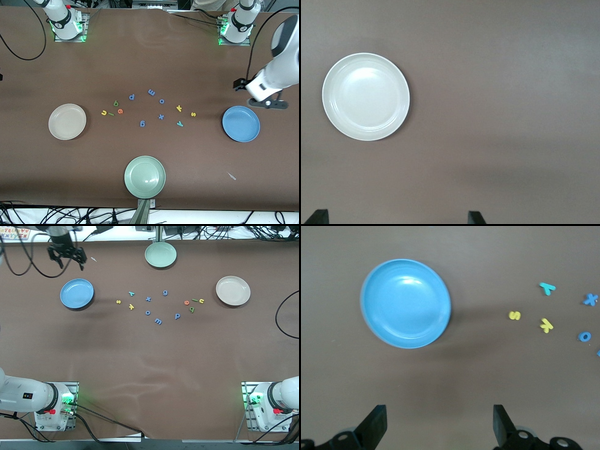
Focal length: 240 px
the beige plate seen at 366,96 up/down offset (gripper frame) (mm) = up by 92
fingertip plane to the beige plate seen at 366,96 (mm) = 404
the beige plate seen at 366,96 horizontal side vs hand = left
